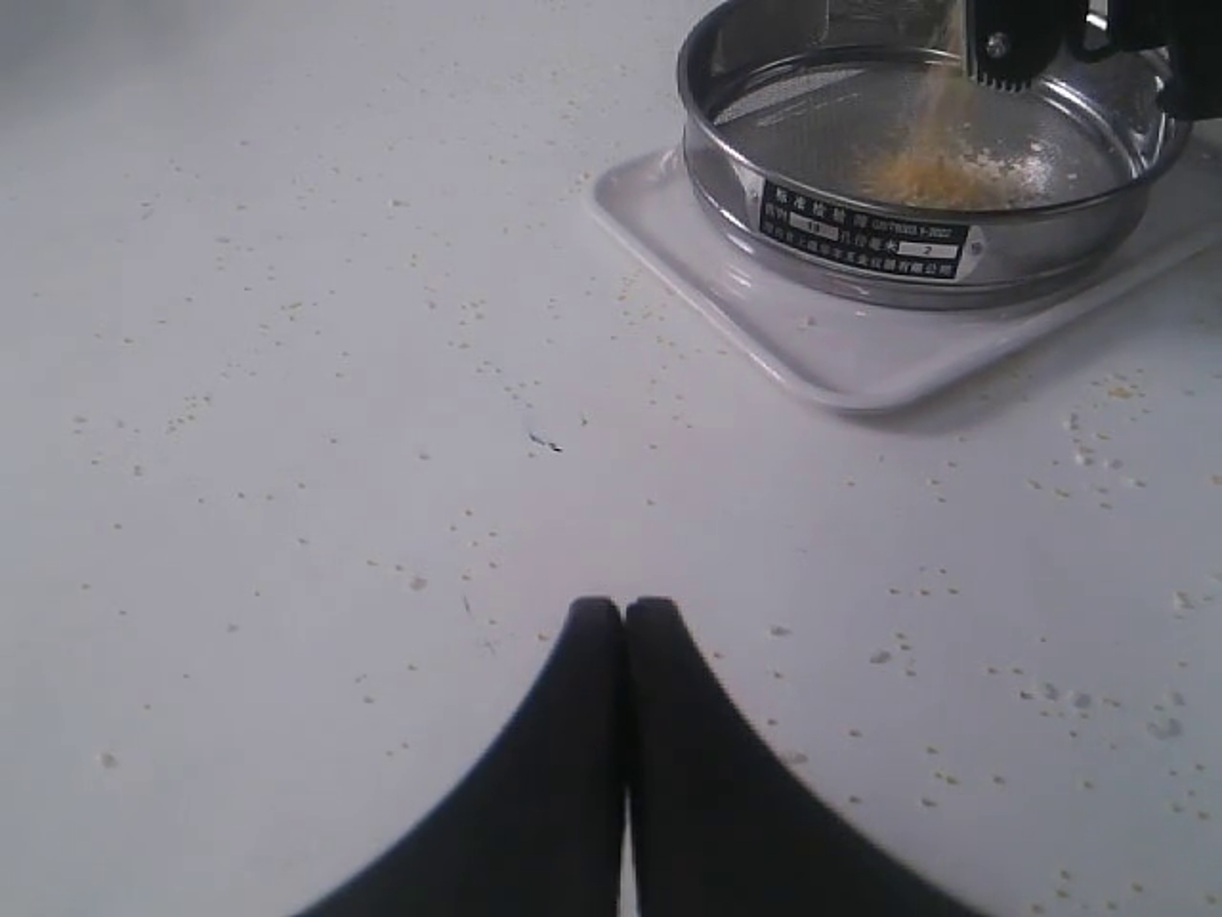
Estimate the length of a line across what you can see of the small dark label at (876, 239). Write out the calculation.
True size ≈ 7.4 cm
Endpoints: (760, 213), (961, 258)
Size in pixels = √((961 - 760)² + (258 - 213)²) = 206 px
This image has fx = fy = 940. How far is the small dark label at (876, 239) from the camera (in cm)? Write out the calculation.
Depth = focal length · true size / size in pixels = 940 · 7.4 / 206 = 33.8 cm
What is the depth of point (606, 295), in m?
0.380
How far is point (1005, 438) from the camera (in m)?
0.314
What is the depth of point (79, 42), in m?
0.577
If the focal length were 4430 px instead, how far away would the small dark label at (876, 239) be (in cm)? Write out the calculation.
Depth = focal length · true size / size in pixels = 4430 · 7.4 / 206 = 159.1 cm
